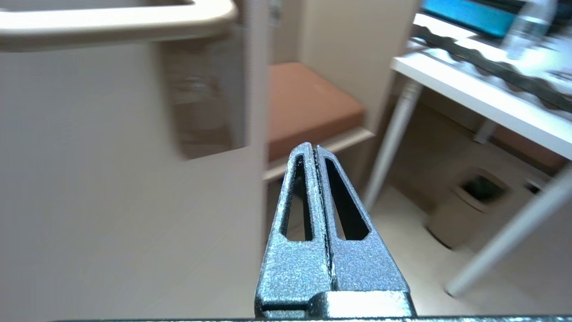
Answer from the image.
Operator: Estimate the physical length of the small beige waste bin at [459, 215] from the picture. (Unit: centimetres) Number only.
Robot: 34.9
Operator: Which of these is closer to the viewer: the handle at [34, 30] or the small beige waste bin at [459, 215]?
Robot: handle
